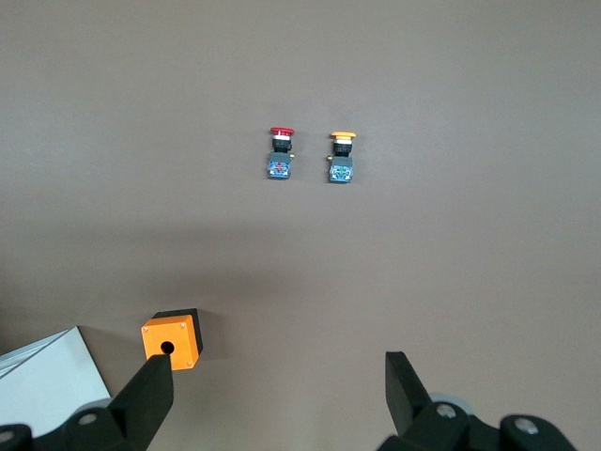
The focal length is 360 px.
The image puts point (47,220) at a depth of 59.9 centimetres.
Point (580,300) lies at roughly 63.3 centimetres from the camera.
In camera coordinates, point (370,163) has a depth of 59.5 centimetres.
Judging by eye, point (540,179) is 60.3 centimetres from the camera.
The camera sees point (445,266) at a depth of 62.2 centimetres.
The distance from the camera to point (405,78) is 57.6 centimetres.
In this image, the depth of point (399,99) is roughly 58.1 centimetres.
